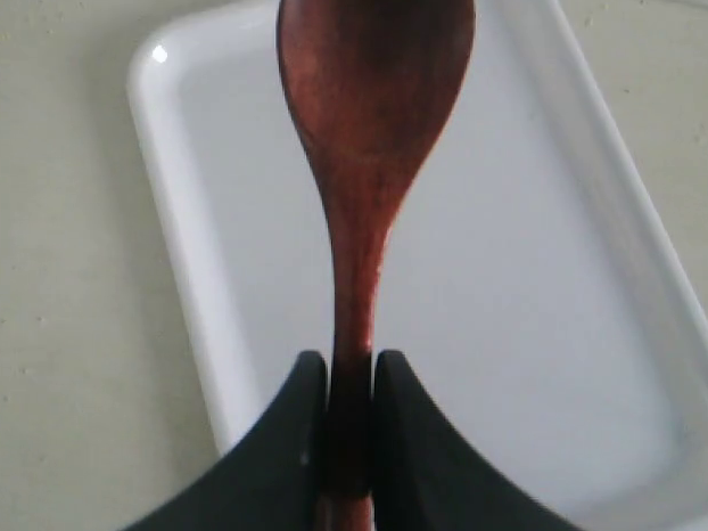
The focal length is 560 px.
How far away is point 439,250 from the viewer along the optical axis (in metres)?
0.238

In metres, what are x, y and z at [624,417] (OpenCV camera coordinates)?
(0.107, 0.060, 0.226)

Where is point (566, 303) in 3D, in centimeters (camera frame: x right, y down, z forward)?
(8.8, 1.6, 23.5)

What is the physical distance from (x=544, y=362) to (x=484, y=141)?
0.322 ft

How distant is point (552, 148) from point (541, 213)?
0.031 m

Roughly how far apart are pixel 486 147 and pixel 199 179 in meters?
0.127

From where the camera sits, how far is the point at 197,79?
0.251m

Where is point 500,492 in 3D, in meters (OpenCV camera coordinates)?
(0.018, 0.029, 0.073)

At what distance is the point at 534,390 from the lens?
0.228 meters

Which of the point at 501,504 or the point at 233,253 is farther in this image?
the point at 233,253

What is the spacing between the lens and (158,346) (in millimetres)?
230

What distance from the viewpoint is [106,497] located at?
0.218 meters

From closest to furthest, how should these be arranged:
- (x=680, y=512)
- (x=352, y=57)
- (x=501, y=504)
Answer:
(x=501, y=504) < (x=352, y=57) < (x=680, y=512)

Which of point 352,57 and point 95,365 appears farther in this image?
point 95,365

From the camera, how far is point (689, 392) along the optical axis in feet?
0.743

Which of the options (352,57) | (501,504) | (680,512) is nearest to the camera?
(501,504)

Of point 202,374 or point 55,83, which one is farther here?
point 55,83

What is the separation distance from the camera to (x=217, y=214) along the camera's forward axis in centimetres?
24.0

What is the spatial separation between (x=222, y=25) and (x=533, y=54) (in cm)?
14.2

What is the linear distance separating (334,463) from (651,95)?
236mm

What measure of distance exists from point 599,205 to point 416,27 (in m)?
0.170

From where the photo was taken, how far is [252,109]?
24.9 centimetres

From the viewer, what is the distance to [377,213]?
0.339ft
